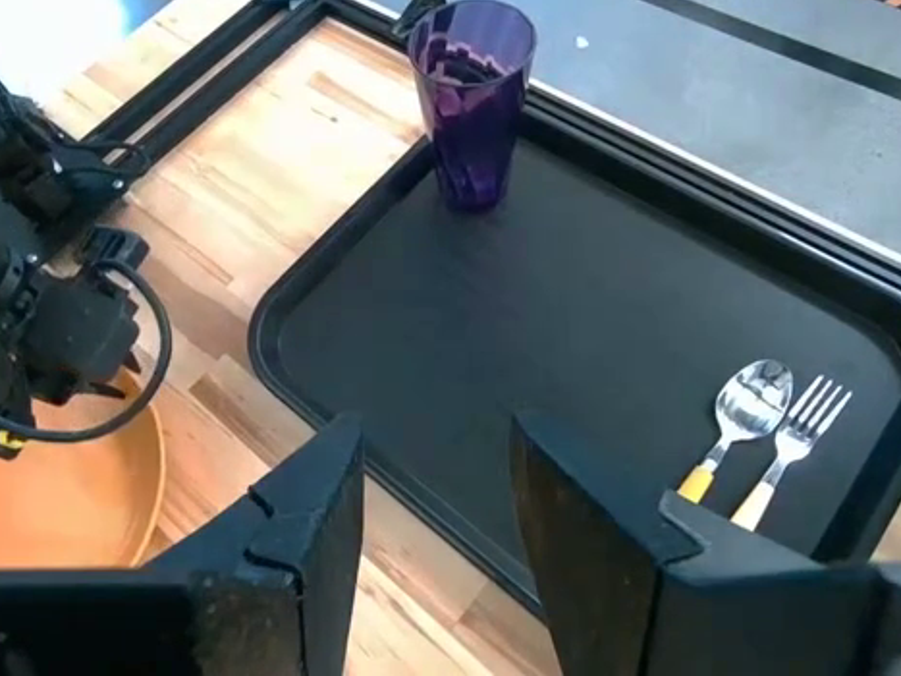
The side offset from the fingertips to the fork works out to 27.9 cm to the right.
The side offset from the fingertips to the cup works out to 5.4 cm to the right.
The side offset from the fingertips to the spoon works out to 24.8 cm to the right.
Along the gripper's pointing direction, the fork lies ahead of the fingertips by 29.0 cm.
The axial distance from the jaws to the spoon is 30.6 cm.
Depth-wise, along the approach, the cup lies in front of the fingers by 37.8 cm.
